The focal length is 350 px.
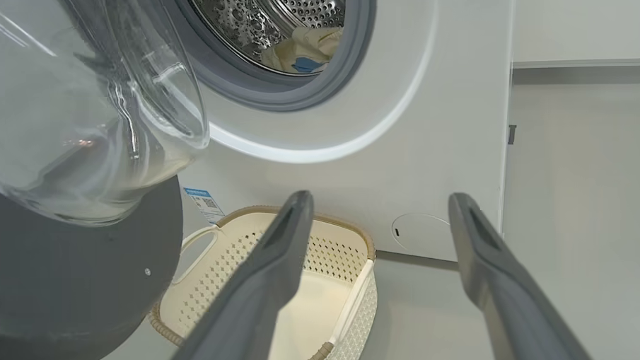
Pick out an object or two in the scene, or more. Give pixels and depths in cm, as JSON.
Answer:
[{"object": "clothes", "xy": [311, 46], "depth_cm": 57.4}, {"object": "basket", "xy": [339, 354], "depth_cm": 36.9}]

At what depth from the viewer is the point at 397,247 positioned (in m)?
0.526

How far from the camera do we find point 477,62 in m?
0.293

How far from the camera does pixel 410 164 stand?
0.404m

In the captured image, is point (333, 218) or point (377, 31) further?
point (333, 218)

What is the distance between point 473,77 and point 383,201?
212 mm

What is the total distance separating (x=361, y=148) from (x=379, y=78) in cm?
9.0

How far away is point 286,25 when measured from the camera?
653 mm

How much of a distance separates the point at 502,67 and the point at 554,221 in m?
0.381

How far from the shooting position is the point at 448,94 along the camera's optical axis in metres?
0.325

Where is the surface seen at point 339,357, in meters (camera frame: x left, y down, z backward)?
(-0.022, 0.188, -0.372)

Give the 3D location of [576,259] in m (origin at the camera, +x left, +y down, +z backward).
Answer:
(-0.384, 0.122, -0.476)

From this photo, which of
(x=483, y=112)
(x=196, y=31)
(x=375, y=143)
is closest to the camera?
(x=483, y=112)

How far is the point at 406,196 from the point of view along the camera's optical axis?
0.444 metres

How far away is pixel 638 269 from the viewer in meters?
0.435

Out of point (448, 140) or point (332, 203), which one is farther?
point (332, 203)

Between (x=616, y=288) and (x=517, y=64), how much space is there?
0.603 m

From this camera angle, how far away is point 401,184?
43.3cm
